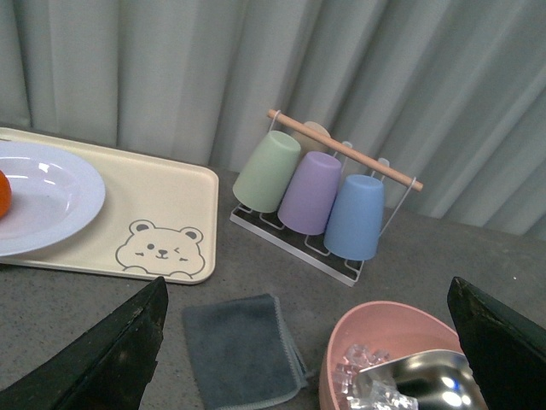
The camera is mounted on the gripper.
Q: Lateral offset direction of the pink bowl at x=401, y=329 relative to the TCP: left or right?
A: Right for the pink bowl at x=401, y=329.
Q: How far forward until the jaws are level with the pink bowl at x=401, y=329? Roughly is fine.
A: The pink bowl at x=401, y=329: 21 cm.
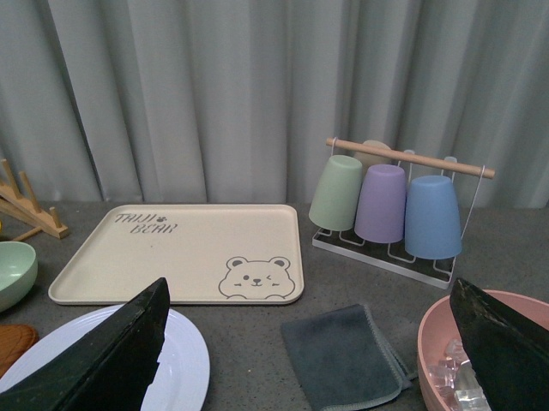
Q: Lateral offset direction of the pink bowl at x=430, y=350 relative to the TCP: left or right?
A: Right for the pink bowl at x=430, y=350.
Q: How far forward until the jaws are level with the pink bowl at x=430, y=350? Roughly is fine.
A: The pink bowl at x=430, y=350: 17 cm.
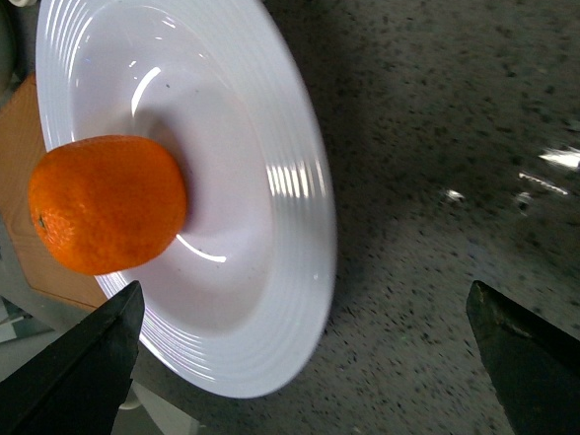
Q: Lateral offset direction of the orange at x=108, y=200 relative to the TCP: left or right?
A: Left for the orange at x=108, y=200.
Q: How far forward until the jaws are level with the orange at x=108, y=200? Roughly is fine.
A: The orange at x=108, y=200: 7 cm.
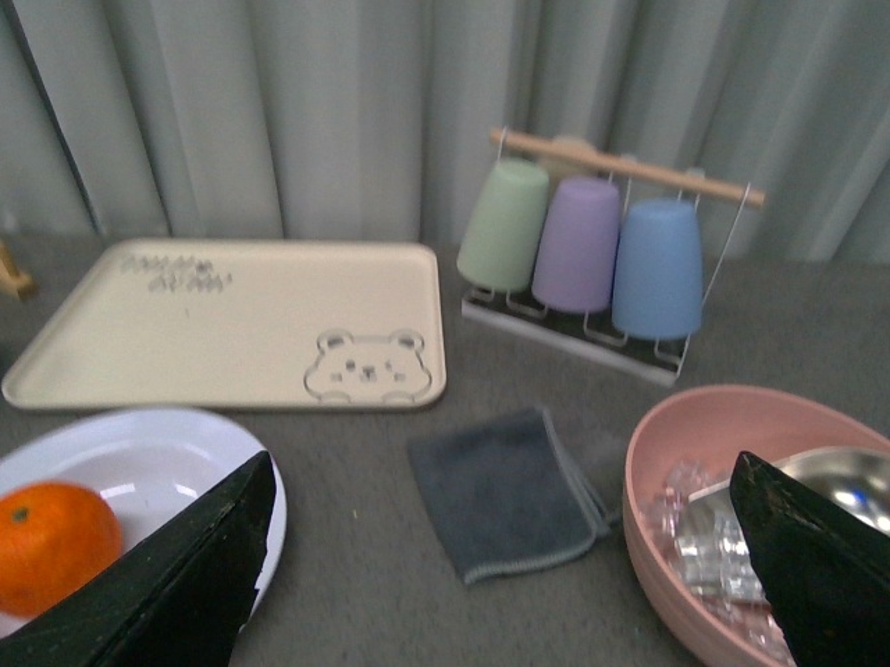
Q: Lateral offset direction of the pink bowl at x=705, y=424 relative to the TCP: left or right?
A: Right for the pink bowl at x=705, y=424.
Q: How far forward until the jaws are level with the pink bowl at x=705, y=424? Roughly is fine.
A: The pink bowl at x=705, y=424: 24 cm.
